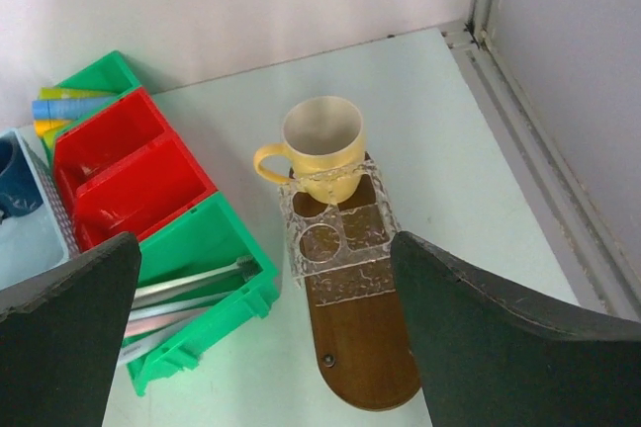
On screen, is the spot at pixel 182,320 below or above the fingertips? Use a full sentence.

In the photo, the spot at pixel 182,320 is below the fingertips.

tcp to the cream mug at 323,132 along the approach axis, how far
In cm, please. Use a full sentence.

The cream mug at 323,132 lies ahead of the gripper tips, along the gripper axis, by 25.2 centimeters.

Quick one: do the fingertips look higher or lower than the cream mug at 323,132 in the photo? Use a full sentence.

The fingertips are lower in the photo.

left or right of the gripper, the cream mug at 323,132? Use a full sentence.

Aligning the TCP with the cream mug at 323,132 requires a shift to the right.

